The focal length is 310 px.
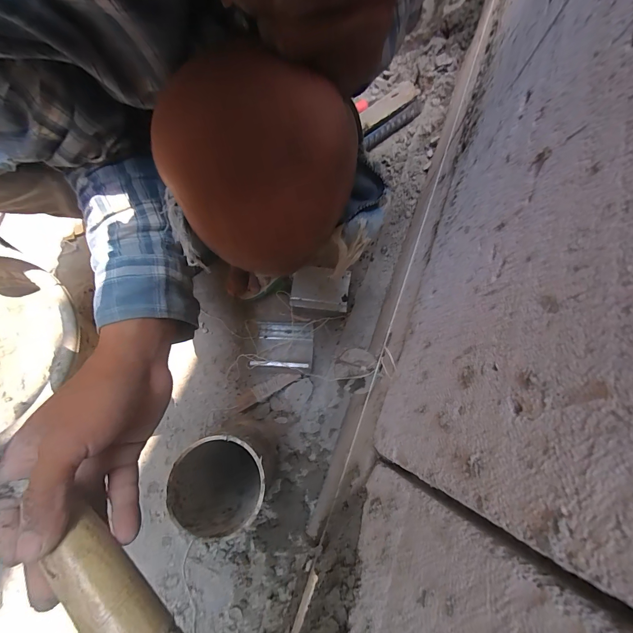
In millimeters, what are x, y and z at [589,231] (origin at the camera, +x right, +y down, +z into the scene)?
(67, -21, 77)

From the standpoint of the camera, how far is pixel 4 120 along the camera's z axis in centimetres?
21.0

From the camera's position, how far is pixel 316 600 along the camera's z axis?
170mm

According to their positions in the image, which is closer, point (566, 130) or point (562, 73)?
point (566, 130)

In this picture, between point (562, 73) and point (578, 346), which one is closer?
point (578, 346)

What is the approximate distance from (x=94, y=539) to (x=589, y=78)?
312 millimetres

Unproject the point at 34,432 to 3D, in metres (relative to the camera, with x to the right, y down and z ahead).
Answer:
(-0.172, 0.071, 0.189)

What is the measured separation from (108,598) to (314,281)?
0.418 metres

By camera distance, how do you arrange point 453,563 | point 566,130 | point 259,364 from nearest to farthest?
point 453,563 < point 566,130 < point 259,364

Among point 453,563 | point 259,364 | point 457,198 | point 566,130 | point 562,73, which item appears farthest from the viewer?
point 259,364

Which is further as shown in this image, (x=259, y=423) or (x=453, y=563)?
(x=259, y=423)

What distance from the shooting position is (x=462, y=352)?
125mm

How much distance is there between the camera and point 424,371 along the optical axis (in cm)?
16.4

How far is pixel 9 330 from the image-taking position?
410mm

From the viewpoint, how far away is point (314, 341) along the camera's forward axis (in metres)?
0.522

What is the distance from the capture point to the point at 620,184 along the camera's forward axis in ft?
0.236

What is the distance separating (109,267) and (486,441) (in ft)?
0.901

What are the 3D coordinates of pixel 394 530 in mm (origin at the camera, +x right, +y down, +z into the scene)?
(32, 88, 129)

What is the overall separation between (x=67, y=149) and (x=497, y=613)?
1.168ft

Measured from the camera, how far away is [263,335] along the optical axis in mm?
523

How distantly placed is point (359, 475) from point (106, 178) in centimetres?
32.8

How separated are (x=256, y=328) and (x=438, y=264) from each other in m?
0.366

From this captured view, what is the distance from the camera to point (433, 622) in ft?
0.274
